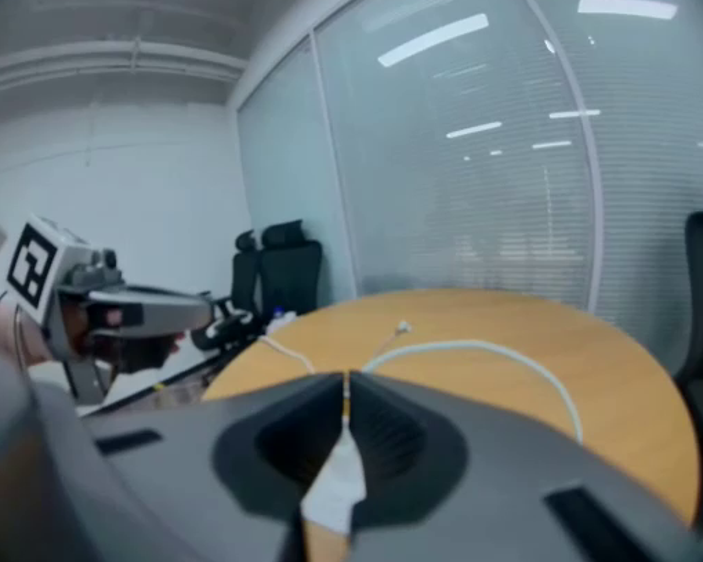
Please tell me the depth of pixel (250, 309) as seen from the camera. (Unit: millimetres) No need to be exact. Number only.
1551
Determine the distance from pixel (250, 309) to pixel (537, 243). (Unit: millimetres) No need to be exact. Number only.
1786
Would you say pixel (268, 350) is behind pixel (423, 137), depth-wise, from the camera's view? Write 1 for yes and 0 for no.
0
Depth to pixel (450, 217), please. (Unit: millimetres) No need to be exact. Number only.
749
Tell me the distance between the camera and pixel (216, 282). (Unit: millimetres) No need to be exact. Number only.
1707
